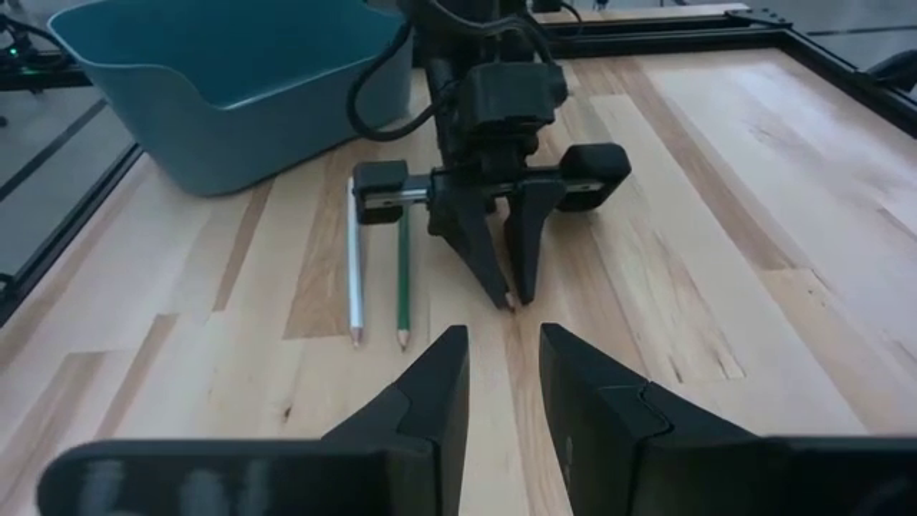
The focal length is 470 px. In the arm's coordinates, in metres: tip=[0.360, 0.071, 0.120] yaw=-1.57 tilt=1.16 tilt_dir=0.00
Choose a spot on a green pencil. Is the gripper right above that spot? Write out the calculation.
Green pencil: pixel (404, 280)
Where the gripper would land: below the picture
Gap right in the picture ~ -0.050 m
Gap up in the picture ~ 0.151 m
Picture right, in the arm's axes = (cos(yaw), sin(yaw)) = (cos(-1.57), sin(-1.57)) = (0.001, -1.000)
Picture up, in the arm's axes = (-sin(yaw), cos(yaw)) = (1.000, 0.001)
Move = gap right * picture right + gap up * picture up = -0.050 * (0.001, -1.000) + 0.151 * (1.000, 0.001) = (0.151, 0.050) m
Goal = tip + move = (0.360, 0.071) + (0.151, 0.050) = (0.511, 0.121) m
Distance to move = sqrt(0.151**2 + 0.050**2) = 0.159 m
Lined up (within 0.02 m)? 0.159 >= 0.02, so no
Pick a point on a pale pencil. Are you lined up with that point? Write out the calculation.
Pale pencil: pixel (353, 273)
Where the gripper would land: below the picture
Gap right in the picture ~ -0.086 m
Gap up in the picture ~ 0.158 m
Picture right, in the arm's axes = (cos(yaw), sin(yaw)) = (cos(-1.57), sin(-1.57)) = (0.001, -1.000)
Picture up, in the arm's axes = (-sin(yaw), cos(yaw)) = (1.000, 0.001)
Move = gap right * picture right + gap up * picture up = -0.086 * (0.001, -1.000) + 0.158 * (1.000, 0.001) = (0.158, 0.086) m
Goal = tip + move = (0.360, 0.071) + (0.158, 0.086) = (0.518, 0.157) m
Distance to move = sqrt(0.158**2 + 0.086**2) = 0.180 m
Lined up (within 0.02 m)? 0.180 >= 0.02, so no
